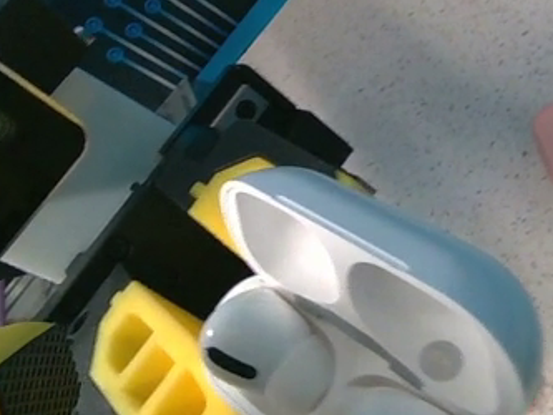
the white earbud @ 261,347 real-world length: 2 centimetres
range to the white earbud @ 261,347: 10 centimetres
